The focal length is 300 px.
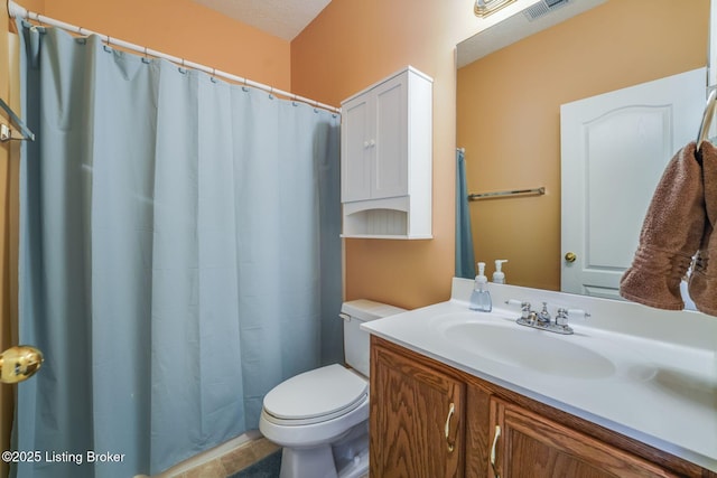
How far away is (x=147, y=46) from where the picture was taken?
174cm

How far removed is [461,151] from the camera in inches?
52.0

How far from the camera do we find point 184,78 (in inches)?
52.1

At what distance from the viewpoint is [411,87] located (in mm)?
1255

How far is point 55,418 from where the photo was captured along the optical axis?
1134 mm

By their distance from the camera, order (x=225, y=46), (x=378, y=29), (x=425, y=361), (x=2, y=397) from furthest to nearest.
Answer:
(x=225, y=46) → (x=378, y=29) → (x=2, y=397) → (x=425, y=361)

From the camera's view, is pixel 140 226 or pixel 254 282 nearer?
pixel 140 226

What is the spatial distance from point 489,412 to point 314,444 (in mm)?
738

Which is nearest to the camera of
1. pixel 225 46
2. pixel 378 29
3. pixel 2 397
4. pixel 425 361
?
pixel 425 361

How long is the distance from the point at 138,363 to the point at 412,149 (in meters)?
1.48

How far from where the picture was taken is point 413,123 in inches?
49.9

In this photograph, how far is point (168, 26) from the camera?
1.82 metres

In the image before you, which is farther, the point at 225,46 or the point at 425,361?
the point at 225,46

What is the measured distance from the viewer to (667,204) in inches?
23.0

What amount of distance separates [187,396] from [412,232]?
1.25m

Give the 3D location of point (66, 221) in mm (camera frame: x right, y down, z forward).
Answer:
(-1121, -69, 1144)

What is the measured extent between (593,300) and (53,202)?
75.8 inches

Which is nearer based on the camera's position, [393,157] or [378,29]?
[393,157]

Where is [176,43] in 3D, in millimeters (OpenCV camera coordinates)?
(-1130, -1217, 1848)

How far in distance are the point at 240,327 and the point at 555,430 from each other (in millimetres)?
1339

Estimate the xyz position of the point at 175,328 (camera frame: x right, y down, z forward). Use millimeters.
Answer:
(-798, 391, 1297)

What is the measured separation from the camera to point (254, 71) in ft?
7.04

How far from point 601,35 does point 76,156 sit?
1.91 m
